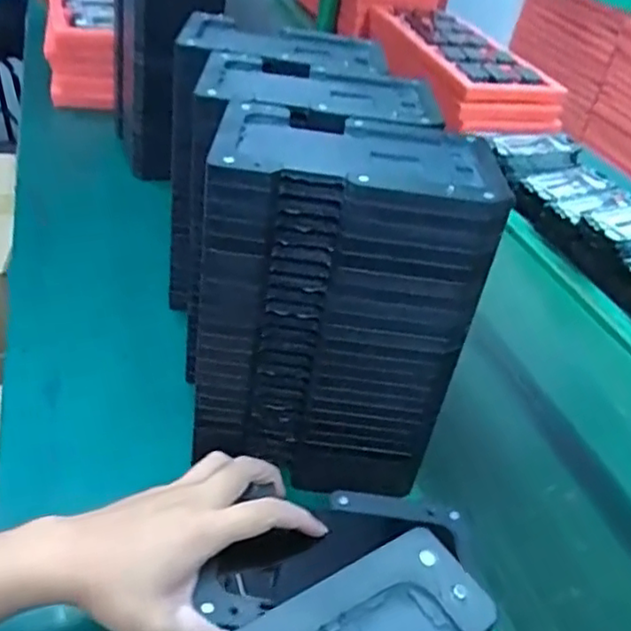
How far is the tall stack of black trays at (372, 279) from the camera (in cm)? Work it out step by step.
Edge pixels: (354, 126), (354, 491)
True size ≈ 28.1 cm
Size in the image = 491 - 126 = 365 px
Focal length ≈ 660 px
Depth = focal length × true size / size in the image = 660 × 28.1 / 365 = 50.8 cm
